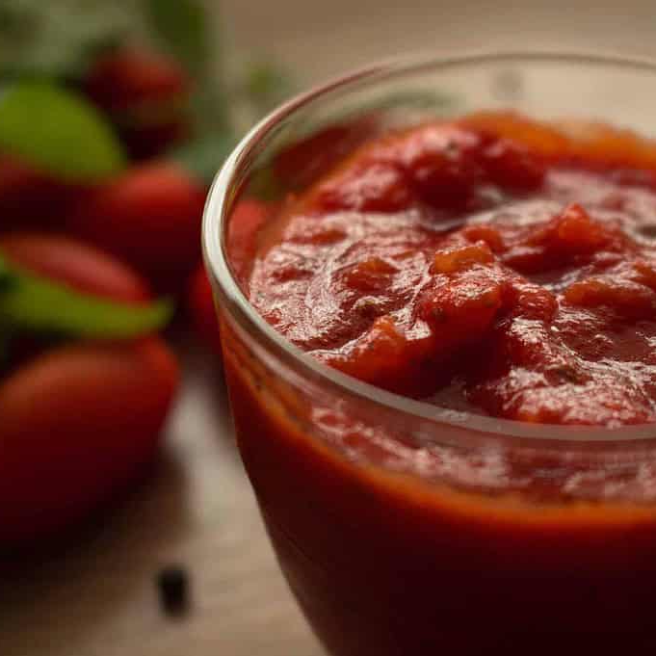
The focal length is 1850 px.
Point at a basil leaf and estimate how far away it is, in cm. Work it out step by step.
Pixel: (79, 311)
Opposite edges: (2, 301), (166, 323)
Span in the image = √((166 − 2)² + (323 − 301)²) = 165 px
True span ≈ 2.7 cm
Distance from the camera = focal length × true span / span in the image = 1850 × 2.7 / 165 = 30.3 cm
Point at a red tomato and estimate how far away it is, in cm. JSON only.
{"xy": [59, 440], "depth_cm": 29.1}
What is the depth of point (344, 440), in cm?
21.5
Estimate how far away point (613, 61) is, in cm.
26.7
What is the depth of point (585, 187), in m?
0.265
